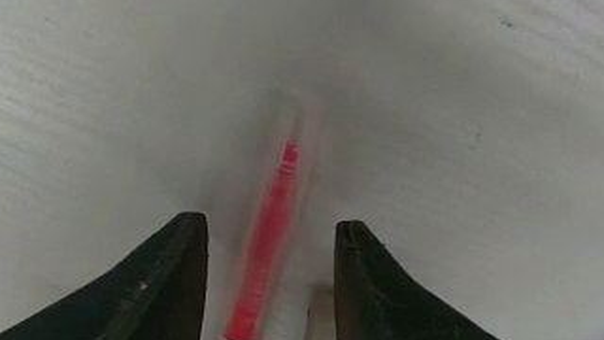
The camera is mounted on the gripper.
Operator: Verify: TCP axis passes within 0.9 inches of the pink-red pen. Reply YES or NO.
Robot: YES
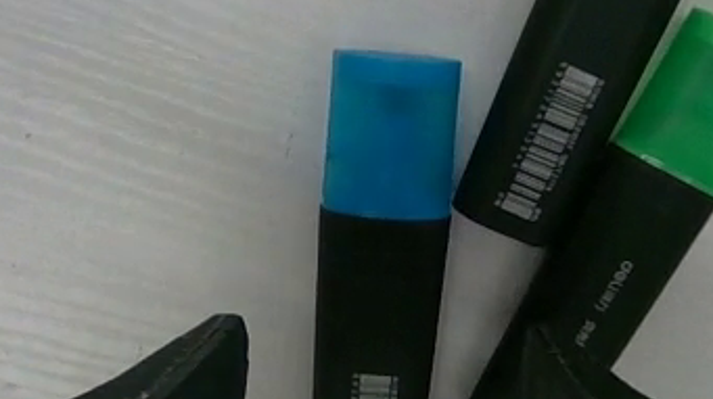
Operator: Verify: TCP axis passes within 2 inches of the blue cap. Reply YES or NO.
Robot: YES
